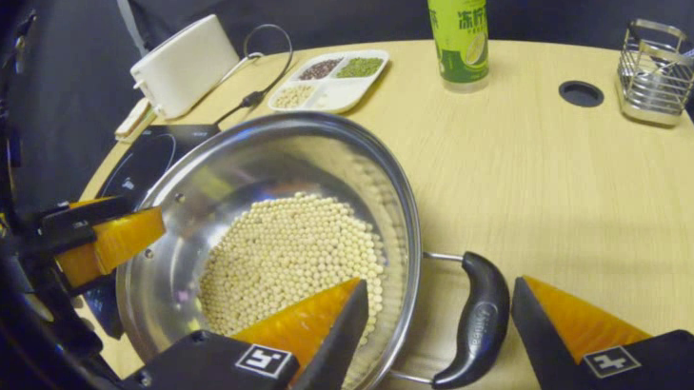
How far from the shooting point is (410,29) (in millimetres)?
522

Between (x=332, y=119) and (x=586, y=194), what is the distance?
224mm

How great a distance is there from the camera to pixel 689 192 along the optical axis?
0.14 meters

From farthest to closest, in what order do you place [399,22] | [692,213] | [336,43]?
[336,43], [399,22], [692,213]

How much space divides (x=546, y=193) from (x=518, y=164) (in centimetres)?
4.4

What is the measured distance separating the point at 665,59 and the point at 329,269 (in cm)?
37.2

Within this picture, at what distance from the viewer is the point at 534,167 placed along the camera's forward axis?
231 mm

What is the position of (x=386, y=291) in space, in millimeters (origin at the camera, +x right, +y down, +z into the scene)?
(23, 75, 198)

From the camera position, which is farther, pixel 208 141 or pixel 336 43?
pixel 336 43

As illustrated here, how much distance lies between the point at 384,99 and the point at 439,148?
0.13 m

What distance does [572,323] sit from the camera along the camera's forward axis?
3.16 inches

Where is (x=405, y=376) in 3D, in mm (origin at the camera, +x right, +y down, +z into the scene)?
(26, 135, 165)

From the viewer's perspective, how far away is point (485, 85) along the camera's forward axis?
0.32 metres

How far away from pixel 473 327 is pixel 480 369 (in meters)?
0.02

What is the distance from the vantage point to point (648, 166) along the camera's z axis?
6.93 inches

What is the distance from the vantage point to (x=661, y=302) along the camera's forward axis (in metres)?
0.12

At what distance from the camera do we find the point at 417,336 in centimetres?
18.8

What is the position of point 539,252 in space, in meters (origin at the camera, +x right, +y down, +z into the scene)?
(0.137, 0.052, 0.187)

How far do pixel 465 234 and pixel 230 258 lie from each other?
215 millimetres

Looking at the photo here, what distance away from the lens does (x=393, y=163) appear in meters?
0.18

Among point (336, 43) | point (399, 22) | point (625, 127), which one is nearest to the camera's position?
point (625, 127)

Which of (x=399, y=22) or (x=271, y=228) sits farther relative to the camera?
(x=399, y=22)
